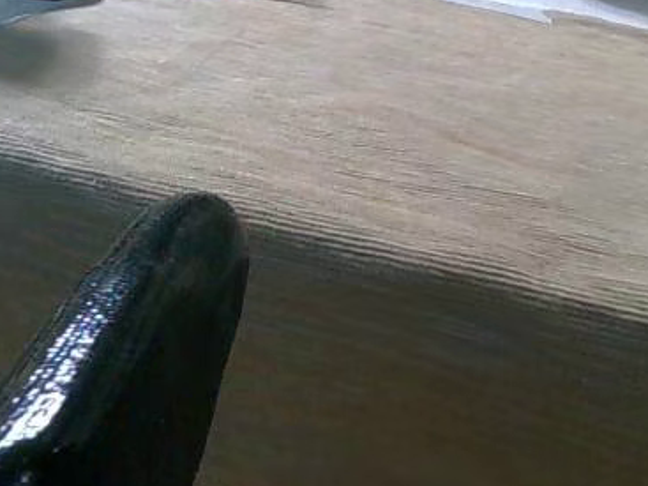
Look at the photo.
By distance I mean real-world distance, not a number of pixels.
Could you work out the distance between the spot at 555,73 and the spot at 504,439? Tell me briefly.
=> About 15.7cm apart.
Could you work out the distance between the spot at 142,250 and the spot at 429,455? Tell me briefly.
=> About 13.2cm apart.
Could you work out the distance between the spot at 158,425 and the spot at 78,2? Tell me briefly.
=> About 26.0cm apart.
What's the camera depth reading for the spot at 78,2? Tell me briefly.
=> Roughly 29.2cm.
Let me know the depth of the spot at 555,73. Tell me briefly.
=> Roughly 27.3cm.
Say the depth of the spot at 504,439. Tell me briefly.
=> The camera is 17.9cm from the spot at 504,439.
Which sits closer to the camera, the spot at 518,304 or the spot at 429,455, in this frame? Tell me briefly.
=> That's the spot at 518,304.
